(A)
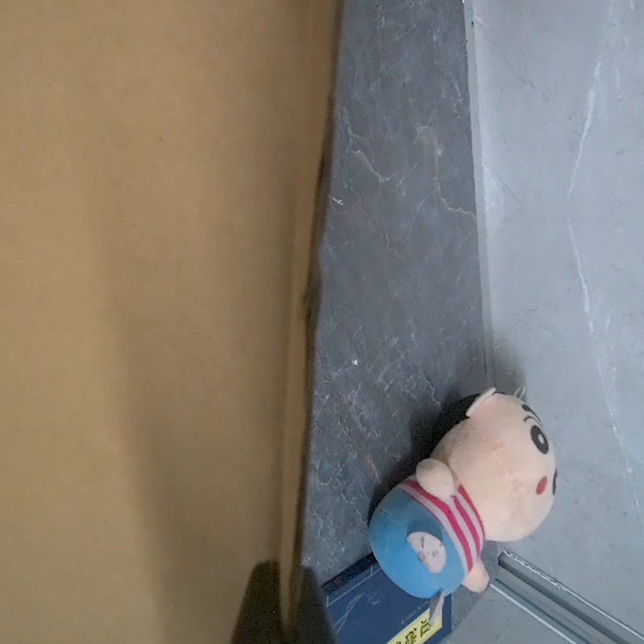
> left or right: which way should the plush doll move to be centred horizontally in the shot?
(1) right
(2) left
2
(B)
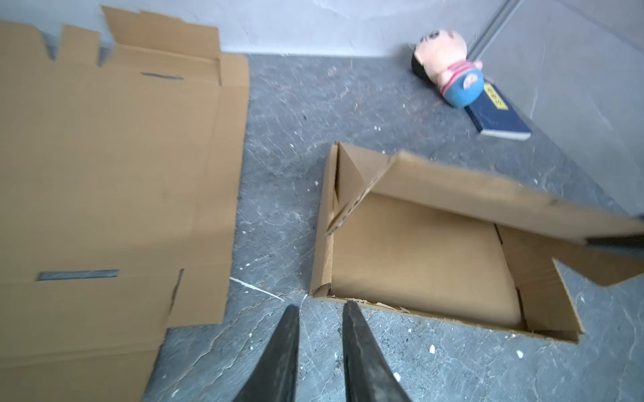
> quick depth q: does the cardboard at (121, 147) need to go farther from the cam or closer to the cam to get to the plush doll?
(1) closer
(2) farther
2
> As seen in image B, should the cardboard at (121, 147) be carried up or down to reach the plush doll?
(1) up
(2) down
1
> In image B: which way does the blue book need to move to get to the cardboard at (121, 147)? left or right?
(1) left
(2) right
1
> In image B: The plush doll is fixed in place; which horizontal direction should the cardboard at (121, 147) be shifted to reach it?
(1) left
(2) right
2
